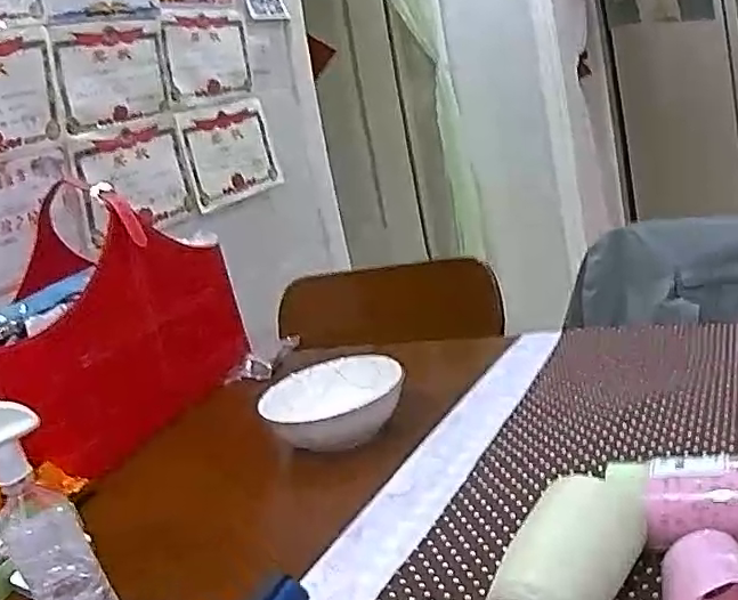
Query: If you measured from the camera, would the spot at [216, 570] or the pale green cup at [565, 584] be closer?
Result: the pale green cup at [565, 584]
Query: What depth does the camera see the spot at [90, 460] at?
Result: 86.5 centimetres
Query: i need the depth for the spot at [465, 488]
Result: 60.6 centimetres
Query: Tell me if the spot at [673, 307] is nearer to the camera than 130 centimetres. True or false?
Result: true
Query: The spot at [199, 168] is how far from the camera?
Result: 138.0 centimetres
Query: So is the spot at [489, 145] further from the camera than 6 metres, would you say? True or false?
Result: false
